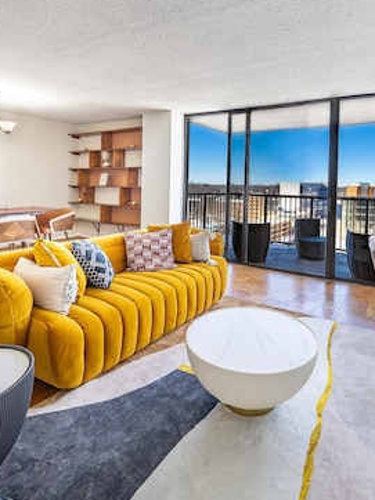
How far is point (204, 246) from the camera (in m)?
3.457
